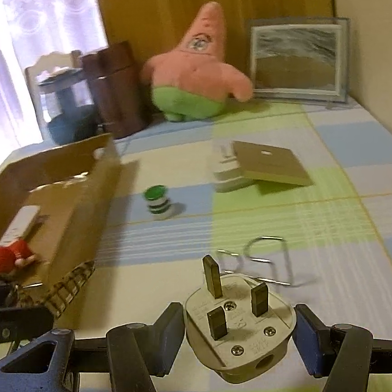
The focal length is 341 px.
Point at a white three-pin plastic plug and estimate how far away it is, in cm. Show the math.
Pixel: (237, 329)
Edge pixels: (184, 301), (286, 352)
Apparent span = √((286 − 184)² + (352 − 301)²) = 114 px
Physical span ≈ 4.7 cm
Distance = focal length × physical span ÷ apparent span = 341 × 4.7 ÷ 114 = 14.1 cm
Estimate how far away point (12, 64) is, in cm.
129.0
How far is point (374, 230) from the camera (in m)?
0.34
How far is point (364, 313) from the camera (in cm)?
26.1
